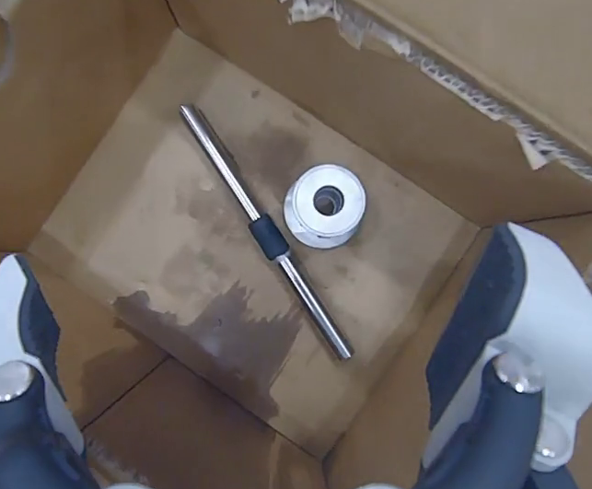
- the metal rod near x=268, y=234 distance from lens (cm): 33.1
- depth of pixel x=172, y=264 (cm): 34.6
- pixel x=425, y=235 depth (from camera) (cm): 34.8
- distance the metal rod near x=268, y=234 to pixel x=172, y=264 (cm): 8.0
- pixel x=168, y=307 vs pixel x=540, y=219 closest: pixel x=540, y=219
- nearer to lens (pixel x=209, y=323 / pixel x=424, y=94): pixel x=424, y=94
